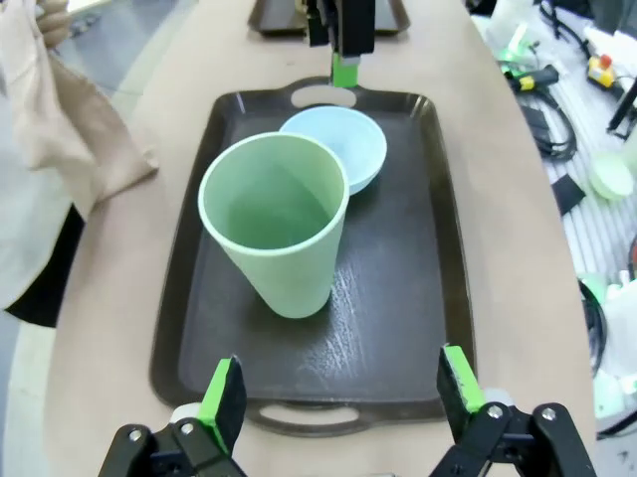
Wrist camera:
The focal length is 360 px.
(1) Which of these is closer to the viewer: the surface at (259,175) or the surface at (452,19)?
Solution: The surface at (259,175).
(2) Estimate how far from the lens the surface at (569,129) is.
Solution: 642 mm.
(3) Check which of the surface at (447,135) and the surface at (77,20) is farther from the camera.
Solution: The surface at (77,20).
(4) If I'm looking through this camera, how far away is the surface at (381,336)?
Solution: 320 mm.
